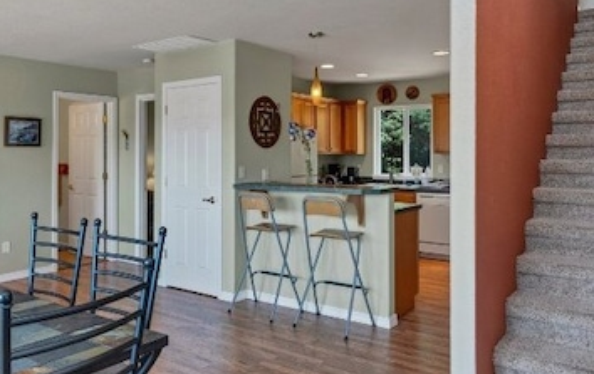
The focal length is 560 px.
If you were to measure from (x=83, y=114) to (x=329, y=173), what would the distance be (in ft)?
12.3

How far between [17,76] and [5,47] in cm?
58

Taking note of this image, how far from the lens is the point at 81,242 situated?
2.50 m

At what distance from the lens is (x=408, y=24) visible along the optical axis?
445cm

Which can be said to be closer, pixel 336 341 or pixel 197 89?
pixel 336 341

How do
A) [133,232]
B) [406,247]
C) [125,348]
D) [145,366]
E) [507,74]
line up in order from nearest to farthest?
[125,348]
[145,366]
[507,74]
[406,247]
[133,232]

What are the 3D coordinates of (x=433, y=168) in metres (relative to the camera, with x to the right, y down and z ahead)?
(1.92, -0.28, 8.12)

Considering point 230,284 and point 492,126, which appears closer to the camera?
point 492,126

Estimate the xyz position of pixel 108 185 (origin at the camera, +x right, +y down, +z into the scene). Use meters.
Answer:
(-2.30, -0.02, 6.64)

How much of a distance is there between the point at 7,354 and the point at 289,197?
11.7 ft

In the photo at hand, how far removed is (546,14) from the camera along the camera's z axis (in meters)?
3.90

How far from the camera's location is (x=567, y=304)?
297 centimetres

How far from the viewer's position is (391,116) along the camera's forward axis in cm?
855

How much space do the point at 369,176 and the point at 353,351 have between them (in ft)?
16.8

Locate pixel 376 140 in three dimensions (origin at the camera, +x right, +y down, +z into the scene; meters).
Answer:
(1.21, -0.73, 8.67)

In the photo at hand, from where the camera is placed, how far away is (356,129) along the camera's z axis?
27.8 ft

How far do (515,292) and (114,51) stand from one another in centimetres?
406

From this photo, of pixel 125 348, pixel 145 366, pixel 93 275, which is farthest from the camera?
pixel 93 275

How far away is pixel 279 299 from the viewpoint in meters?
4.86

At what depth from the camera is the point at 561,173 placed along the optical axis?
3726 millimetres

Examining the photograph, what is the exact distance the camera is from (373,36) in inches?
192

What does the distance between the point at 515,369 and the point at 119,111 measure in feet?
17.4
